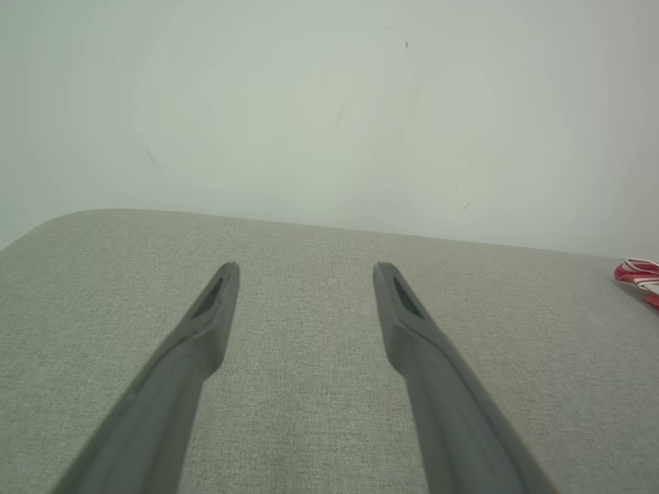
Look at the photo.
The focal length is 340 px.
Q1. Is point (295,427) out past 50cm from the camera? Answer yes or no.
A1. no

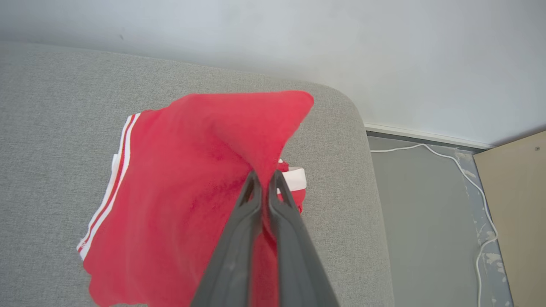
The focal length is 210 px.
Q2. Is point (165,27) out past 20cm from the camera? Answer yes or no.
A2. yes

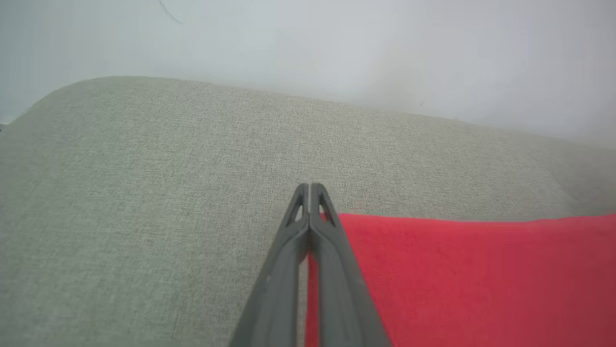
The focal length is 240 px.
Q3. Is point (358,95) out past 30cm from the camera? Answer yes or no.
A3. yes

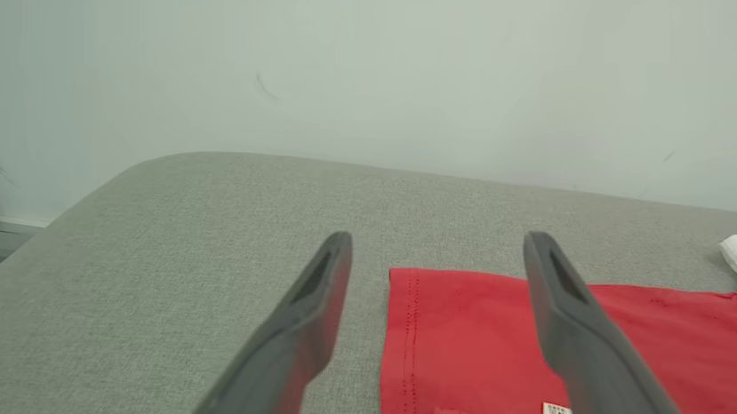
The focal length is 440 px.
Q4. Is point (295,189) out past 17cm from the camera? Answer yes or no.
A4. yes

